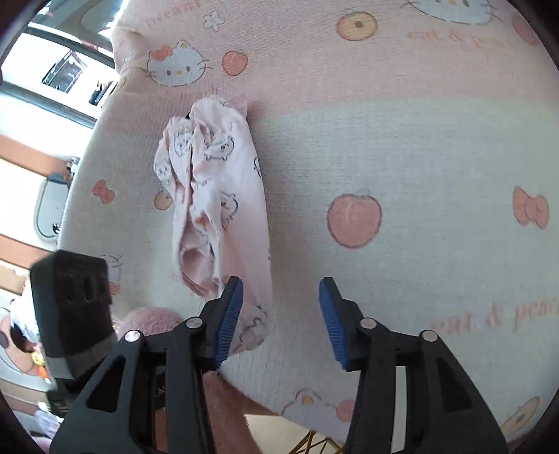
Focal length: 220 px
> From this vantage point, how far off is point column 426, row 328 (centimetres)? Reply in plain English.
From the viewpoint of this photo, point column 426, row 328 is 13.6 cm away.
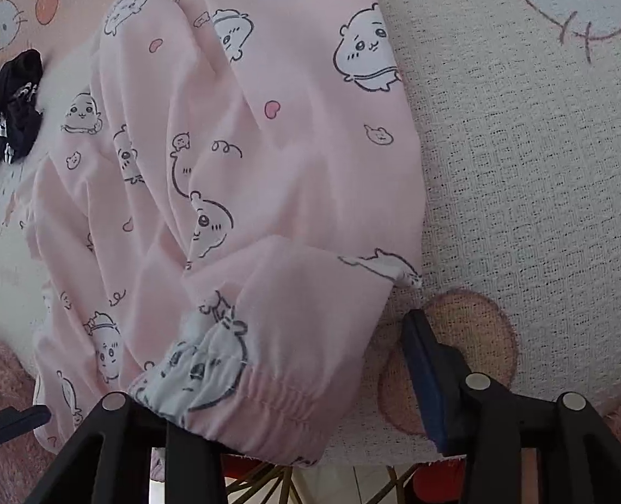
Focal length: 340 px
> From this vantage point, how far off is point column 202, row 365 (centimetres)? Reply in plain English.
From the viewpoint of this photo, point column 202, row 365 is 7.1 cm away.
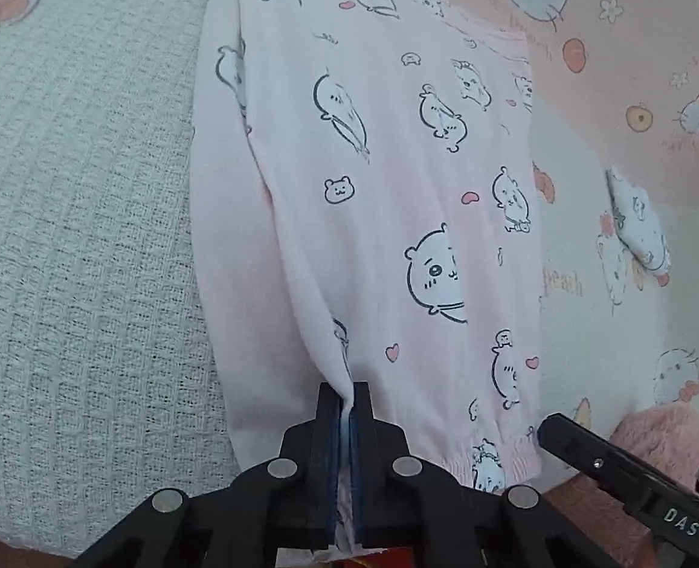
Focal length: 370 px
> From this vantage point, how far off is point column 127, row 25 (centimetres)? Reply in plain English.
From the viewpoint of this photo, point column 127, row 25 is 11.0 cm away.
